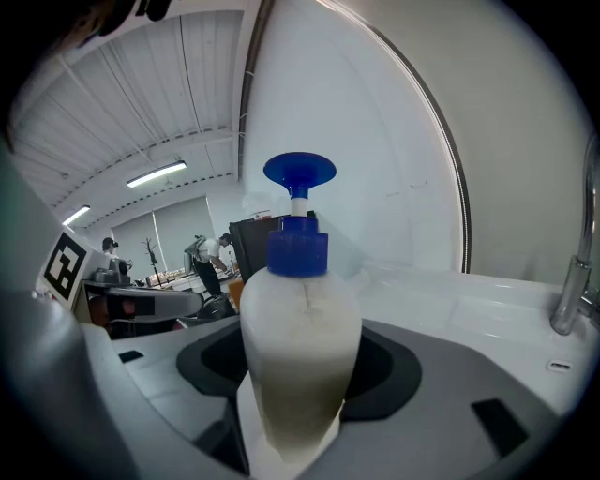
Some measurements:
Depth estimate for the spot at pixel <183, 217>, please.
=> 120.9 inches
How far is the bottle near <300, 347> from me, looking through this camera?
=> 2.1 inches
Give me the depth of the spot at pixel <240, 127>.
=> 69.4 inches
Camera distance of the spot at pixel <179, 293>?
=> 4.9 inches
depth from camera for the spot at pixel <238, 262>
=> 21.8 inches
